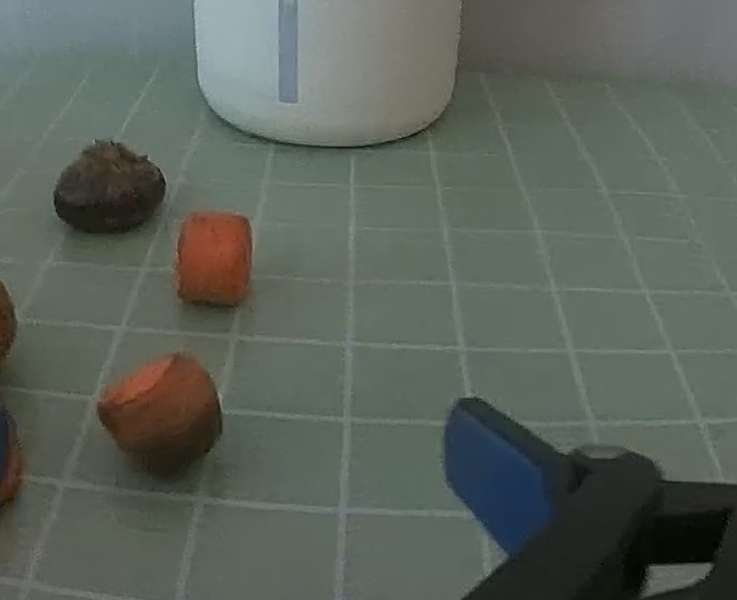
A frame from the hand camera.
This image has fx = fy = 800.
At what distance from the camera does the surface at (127,202) appear? In metres, please. Tell me briefly.
=> Looks like 0.296m.
camera-to-surface at (60,332) minus camera-to-surface at (608,486)? In metres, please. Tell me briefly.
=> 0.166m farther.
For this image, determine the depth of the surface at (553,370). In metres, please. Tell me briefly.
=> That's 0.258m.
i need the depth for the surface at (612,195)
In metres, please. Tell me briefly.
=> It's about 0.352m away.
The surface at (714,391): less than 0.1m from camera? Reply YES or NO.
=> NO
The surface at (515,161) — depth? In metres, please. Tell me briefly.
=> The depth is 0.372m.
